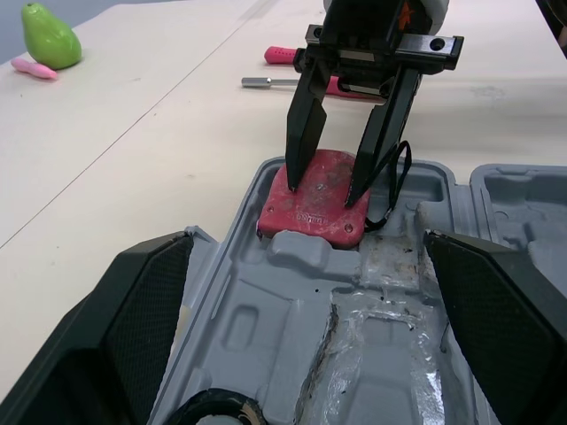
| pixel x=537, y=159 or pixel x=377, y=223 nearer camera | pixel x=377, y=223 |
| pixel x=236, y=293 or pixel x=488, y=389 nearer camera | pixel x=488, y=389 |
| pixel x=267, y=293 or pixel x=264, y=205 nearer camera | pixel x=267, y=293 |
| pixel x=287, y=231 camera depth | 0.194 meters |
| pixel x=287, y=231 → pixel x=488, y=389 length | 0.132 meters |
